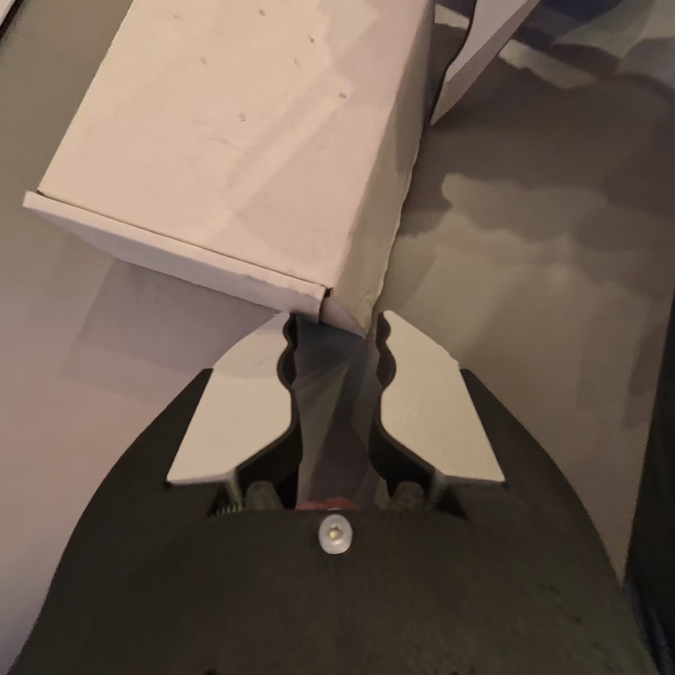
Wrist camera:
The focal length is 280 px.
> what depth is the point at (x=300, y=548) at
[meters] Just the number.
0.047
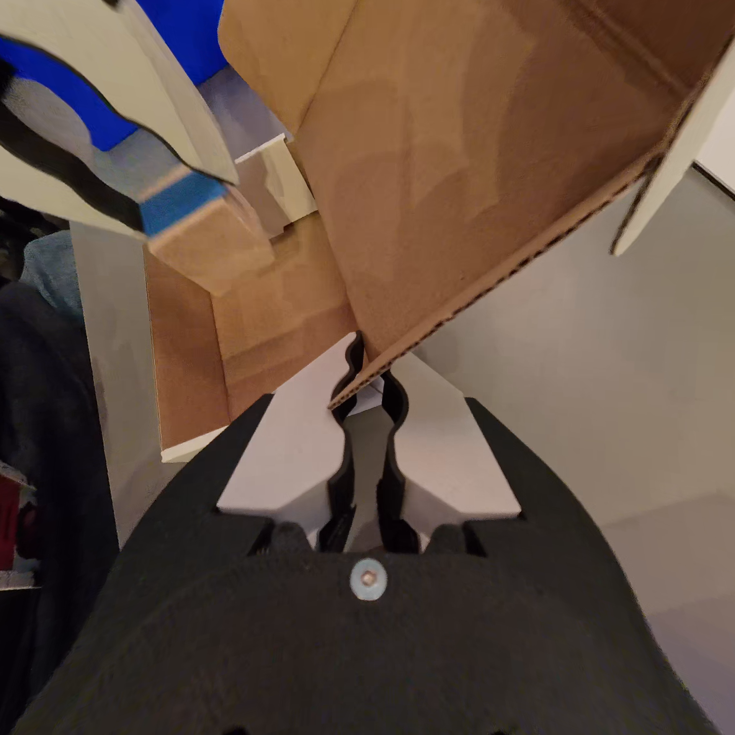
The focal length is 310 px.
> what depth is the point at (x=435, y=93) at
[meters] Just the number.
0.100
